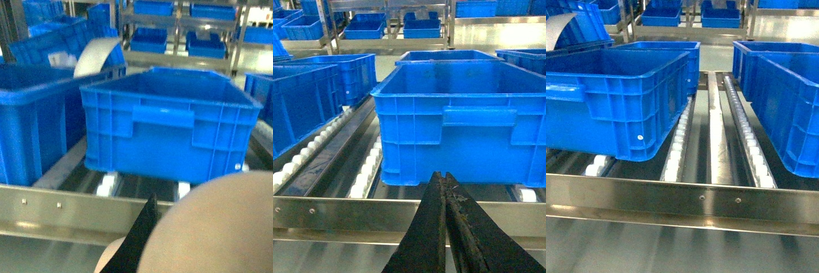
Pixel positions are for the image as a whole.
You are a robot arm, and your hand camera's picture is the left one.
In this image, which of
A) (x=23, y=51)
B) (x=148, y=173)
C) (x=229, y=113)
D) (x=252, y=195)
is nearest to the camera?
(x=252, y=195)

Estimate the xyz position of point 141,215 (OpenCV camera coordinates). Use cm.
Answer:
(0.2, 3.9, 11.2)

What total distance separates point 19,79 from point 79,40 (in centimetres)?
25.6

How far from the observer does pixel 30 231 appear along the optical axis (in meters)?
0.39

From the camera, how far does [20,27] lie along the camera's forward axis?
1105 millimetres

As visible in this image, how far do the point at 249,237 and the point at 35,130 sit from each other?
1.239 ft

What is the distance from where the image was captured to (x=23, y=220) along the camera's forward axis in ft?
1.29

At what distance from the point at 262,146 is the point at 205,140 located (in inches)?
12.37

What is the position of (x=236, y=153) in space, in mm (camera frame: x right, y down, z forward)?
(177, 30, 387)

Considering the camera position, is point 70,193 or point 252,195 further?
point 70,193

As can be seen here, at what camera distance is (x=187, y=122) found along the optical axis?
369mm

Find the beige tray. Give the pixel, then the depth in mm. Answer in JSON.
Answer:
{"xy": [244, 228], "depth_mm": 63}

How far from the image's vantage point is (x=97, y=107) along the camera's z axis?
16.32 inches

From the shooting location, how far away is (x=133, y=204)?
0.36 m

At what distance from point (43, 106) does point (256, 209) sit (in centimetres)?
38.6

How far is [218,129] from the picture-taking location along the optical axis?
376mm

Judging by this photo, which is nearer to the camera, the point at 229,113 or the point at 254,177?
the point at 254,177

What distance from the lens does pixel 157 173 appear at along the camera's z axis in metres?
0.44
